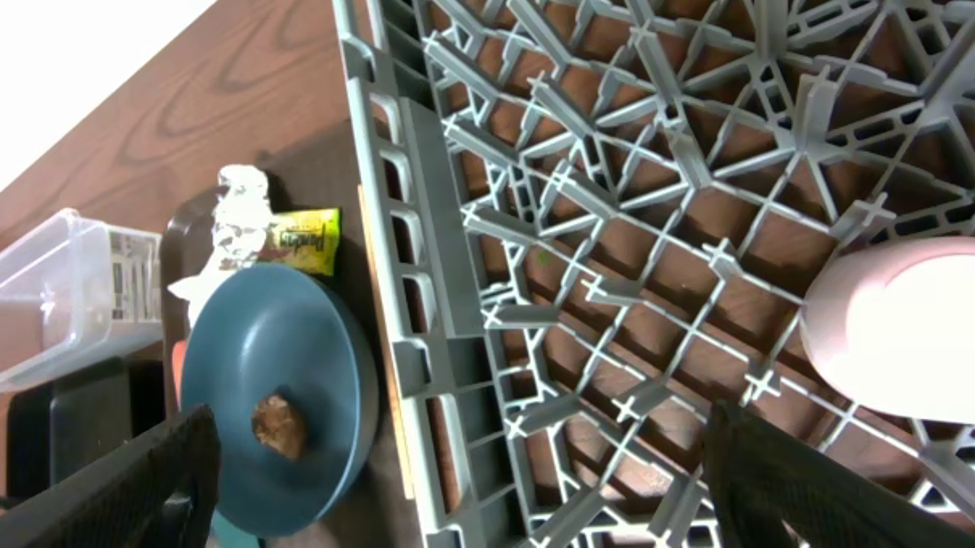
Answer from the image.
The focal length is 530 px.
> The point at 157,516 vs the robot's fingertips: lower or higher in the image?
Lower.
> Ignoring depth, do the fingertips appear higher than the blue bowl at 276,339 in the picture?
No.
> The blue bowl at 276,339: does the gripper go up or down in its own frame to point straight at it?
Down.
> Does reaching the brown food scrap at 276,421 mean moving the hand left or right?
Left.
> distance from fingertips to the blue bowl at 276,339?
Approx. 397 millimetres.
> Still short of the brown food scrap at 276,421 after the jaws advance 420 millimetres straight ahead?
No.
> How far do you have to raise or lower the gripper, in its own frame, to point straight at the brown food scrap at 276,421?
Down 222 millimetres.
